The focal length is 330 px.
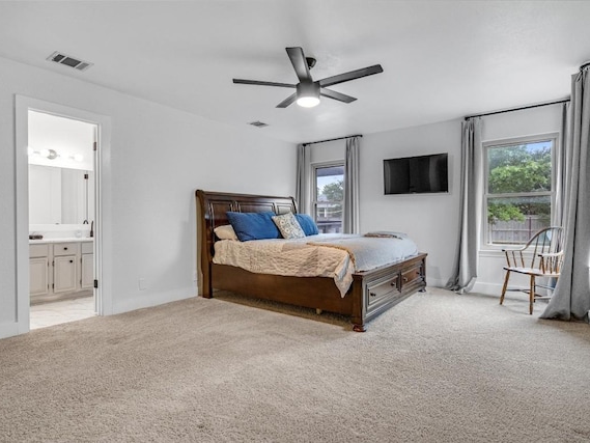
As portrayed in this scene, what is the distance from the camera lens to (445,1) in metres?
2.21

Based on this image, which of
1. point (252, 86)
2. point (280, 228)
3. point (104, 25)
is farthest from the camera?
point (280, 228)

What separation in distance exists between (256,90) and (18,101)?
224 centimetres

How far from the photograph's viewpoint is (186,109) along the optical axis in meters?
4.38

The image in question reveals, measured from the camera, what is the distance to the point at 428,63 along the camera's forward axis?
3109 millimetres

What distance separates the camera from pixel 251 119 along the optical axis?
4892 mm

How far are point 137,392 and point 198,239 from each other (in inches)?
108

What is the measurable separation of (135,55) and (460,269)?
15.2 ft

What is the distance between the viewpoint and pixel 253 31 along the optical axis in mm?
2545

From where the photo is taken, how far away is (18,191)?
3008mm

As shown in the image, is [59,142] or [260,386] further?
[59,142]

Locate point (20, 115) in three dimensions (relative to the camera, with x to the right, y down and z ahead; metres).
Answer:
(-2.51, -0.97, 3.03)

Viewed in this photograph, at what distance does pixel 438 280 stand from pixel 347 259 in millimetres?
2623

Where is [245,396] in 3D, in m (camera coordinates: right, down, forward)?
(-0.29, 1.02, 1.93)

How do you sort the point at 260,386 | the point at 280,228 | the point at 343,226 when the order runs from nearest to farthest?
the point at 260,386, the point at 280,228, the point at 343,226

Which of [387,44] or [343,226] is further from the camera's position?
[343,226]

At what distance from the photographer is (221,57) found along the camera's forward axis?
2.96 meters

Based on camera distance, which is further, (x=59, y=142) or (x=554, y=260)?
(x=59, y=142)

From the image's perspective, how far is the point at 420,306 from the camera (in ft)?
12.9

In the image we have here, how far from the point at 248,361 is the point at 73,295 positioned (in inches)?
140

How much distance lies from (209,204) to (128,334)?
2.03 metres

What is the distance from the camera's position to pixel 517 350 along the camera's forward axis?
8.62 feet

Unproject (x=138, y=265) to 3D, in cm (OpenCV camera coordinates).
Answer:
(-185, 51, 392)
